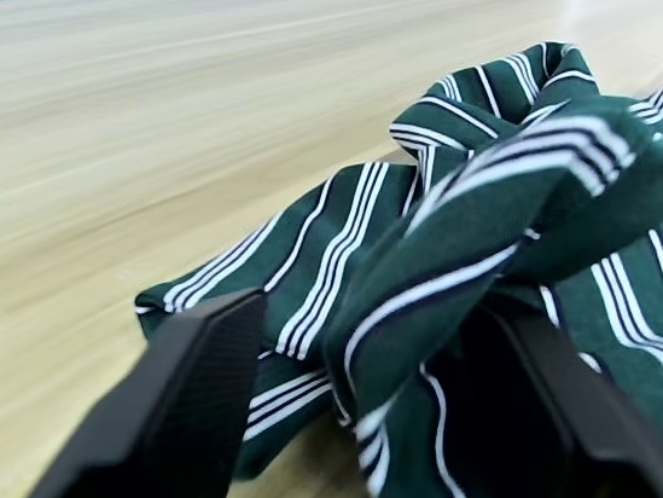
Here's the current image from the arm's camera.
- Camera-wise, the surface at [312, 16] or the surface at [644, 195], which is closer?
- Of the two, the surface at [312, 16] and the surface at [644, 195], the one nearest the camera is the surface at [644, 195].
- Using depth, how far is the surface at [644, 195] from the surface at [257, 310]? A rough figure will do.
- The distance separating the surface at [644, 195] and the surface at [257, 310] is roughly 81 millimeters.
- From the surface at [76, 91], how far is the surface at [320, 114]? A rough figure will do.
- Between the surface at [76, 91] and the surface at [320, 114], the distance is 178 millimeters.
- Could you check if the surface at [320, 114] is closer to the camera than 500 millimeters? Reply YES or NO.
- YES
